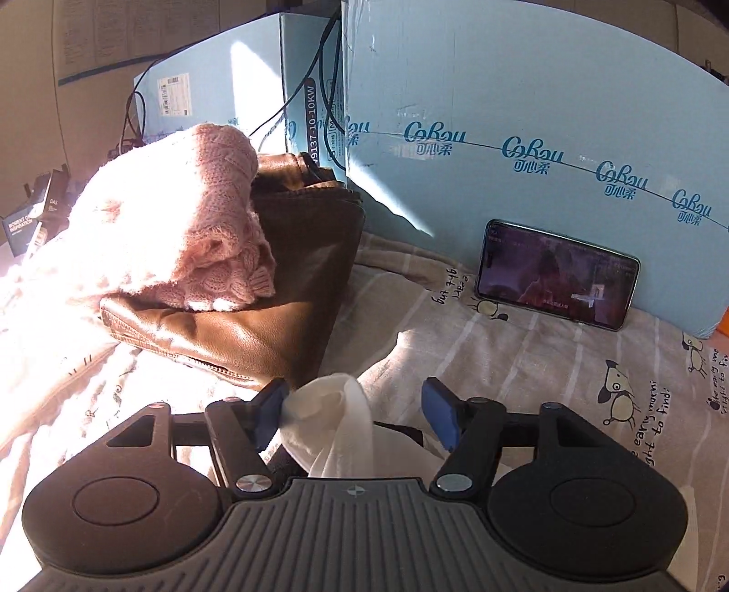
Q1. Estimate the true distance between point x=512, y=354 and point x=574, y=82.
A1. approximately 22.8 centimetres

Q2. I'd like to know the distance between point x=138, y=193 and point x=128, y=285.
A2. approximately 8.0 centimetres

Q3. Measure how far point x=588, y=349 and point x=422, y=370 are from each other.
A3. approximately 13.9 centimetres

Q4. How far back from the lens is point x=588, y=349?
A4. approximately 22.1 centimetres

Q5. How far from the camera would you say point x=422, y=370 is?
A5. approximately 22.8 centimetres

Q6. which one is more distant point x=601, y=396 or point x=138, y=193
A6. point x=138, y=193

